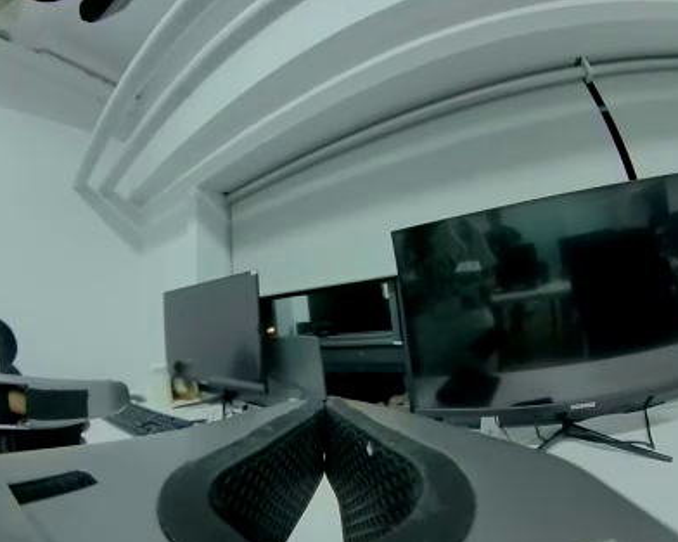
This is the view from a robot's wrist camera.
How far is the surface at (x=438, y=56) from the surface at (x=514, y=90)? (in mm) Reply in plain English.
The surface at (x=438, y=56) and the surface at (x=514, y=90) are 305 millimeters apart.

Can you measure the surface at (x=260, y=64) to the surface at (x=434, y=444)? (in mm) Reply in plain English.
The distance separating the surface at (x=260, y=64) and the surface at (x=434, y=444) is roughly 1250 millimeters.

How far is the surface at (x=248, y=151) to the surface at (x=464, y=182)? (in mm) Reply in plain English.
A string stretched from the surface at (x=248, y=151) to the surface at (x=464, y=182) would measure 871 millimeters.

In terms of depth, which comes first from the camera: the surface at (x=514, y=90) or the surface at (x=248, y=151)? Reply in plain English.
In the depth comparison of the surface at (x=514, y=90) and the surface at (x=248, y=151), the closer one is the surface at (x=514, y=90).

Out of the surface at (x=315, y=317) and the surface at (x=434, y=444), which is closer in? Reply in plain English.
Measured from the camera, the closer of the surface at (x=315, y=317) and the surface at (x=434, y=444) is the surface at (x=434, y=444).

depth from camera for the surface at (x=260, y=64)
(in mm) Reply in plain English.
The camera is separated from the surface at (x=260, y=64) by 873 millimeters.

